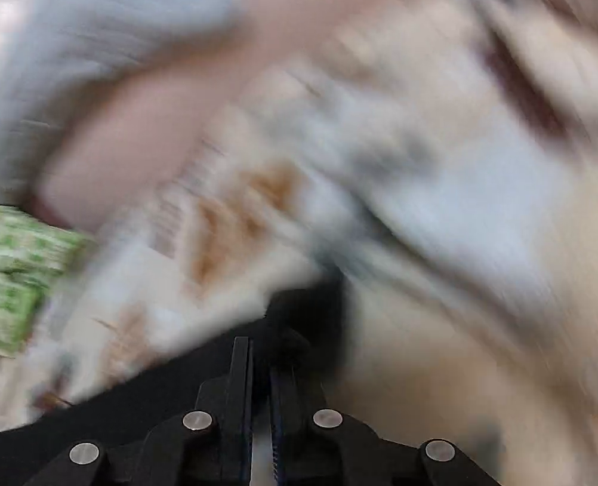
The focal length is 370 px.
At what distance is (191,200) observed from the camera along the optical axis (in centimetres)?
37.4

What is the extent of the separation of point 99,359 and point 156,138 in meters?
0.30

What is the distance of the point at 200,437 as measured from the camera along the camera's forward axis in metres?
0.07

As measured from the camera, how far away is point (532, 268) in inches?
3.95

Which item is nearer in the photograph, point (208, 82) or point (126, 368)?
point (126, 368)

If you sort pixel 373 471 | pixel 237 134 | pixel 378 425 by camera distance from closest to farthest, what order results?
pixel 373 471 → pixel 378 425 → pixel 237 134

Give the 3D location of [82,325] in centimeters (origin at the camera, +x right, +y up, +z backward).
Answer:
(-25.6, -9.8, -37.5)

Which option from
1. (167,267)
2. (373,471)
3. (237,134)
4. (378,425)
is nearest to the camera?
(373,471)

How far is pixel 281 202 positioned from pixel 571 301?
0.740 feet

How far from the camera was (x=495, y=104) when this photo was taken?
0.659 ft

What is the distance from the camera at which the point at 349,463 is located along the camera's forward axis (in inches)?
2.55

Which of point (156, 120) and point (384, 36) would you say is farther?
point (156, 120)

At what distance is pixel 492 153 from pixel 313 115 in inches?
6.58

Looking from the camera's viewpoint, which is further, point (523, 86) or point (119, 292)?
point (119, 292)

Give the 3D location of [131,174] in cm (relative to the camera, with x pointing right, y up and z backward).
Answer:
(-24.4, 10.3, -49.5)

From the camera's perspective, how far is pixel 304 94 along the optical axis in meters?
0.36

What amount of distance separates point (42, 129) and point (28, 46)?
12.7 cm

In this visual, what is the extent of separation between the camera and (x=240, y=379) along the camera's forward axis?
9.7cm

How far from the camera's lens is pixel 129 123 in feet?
1.49

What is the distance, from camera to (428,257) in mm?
164

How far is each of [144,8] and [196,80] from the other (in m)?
0.12

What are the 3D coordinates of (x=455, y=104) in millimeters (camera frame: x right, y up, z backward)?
(108, 93, -221)

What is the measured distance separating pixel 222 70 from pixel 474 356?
421 millimetres
